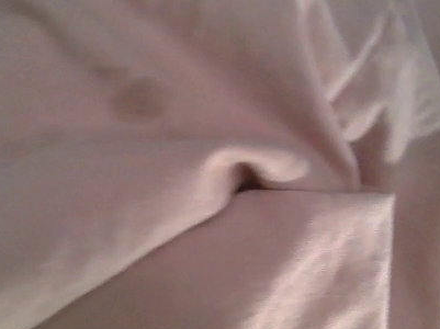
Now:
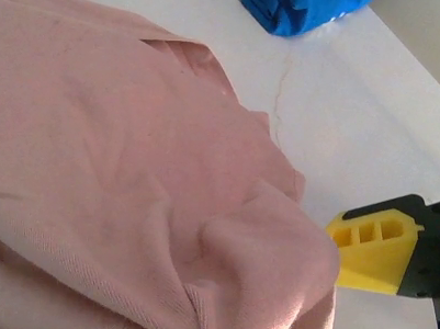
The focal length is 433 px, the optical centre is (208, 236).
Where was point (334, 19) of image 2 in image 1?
out of view
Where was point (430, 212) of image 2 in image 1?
moved
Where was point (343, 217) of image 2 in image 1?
moved
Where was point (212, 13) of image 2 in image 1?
out of view
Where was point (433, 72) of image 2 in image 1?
out of view
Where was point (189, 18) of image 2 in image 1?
out of view
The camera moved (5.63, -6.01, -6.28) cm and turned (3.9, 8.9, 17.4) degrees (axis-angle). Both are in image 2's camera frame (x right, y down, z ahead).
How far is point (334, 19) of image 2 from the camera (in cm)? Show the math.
Match in image 1: out of view, so can't triangulate
Depth ~ 50.4 cm
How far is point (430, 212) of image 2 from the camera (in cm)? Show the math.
Match in image 1: it moved, so can't triangulate
Depth ~ 20.2 cm
